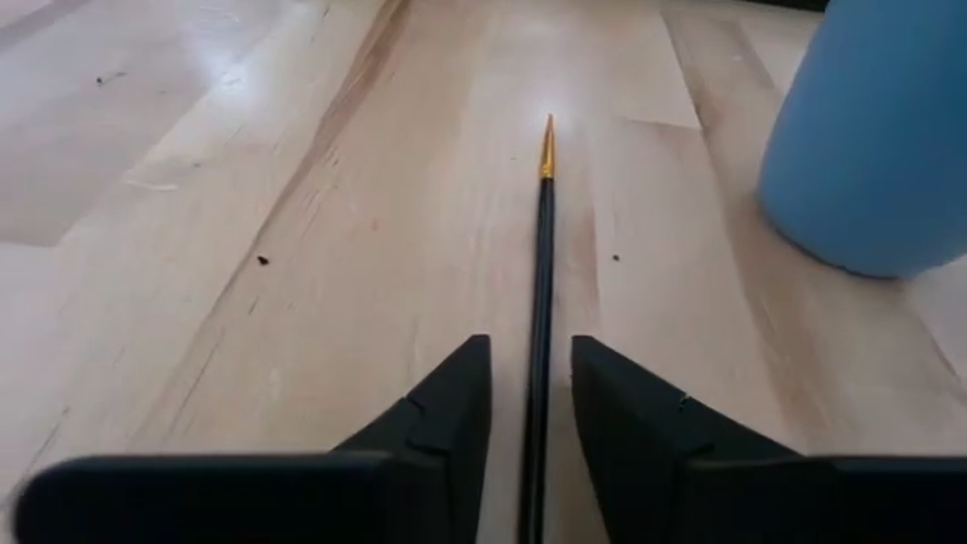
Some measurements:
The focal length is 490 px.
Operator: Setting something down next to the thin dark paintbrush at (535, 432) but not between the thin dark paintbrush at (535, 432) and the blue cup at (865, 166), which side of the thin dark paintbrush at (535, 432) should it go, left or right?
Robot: left
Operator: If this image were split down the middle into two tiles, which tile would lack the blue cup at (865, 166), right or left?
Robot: left
